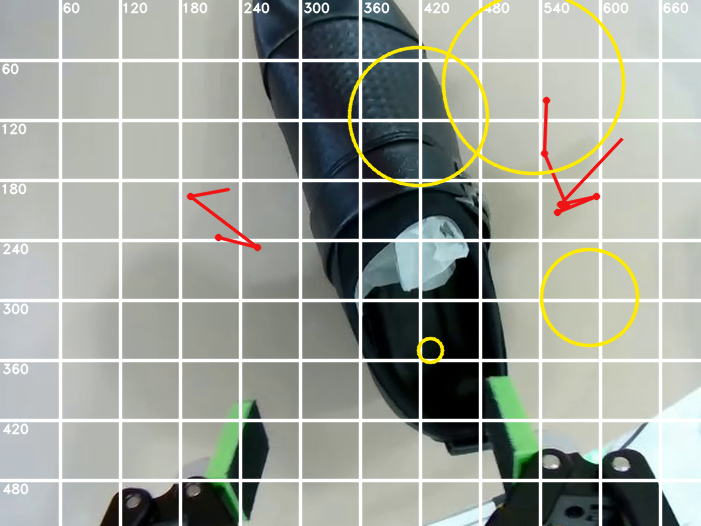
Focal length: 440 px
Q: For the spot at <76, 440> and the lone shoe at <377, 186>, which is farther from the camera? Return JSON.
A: {"value": "spot at <76, 440>"}
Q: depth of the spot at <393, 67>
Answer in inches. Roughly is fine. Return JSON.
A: {"value_in": 7}
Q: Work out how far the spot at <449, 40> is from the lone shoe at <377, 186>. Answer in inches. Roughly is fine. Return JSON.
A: {"value_in": 5}
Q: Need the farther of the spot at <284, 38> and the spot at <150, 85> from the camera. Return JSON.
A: {"value": "spot at <150, 85>"}
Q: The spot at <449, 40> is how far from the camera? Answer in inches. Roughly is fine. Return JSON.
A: {"value_in": 9}
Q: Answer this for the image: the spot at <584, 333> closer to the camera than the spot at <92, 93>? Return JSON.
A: {"value": false}
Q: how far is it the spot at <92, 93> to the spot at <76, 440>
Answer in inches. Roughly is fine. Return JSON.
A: {"value_in": 10}
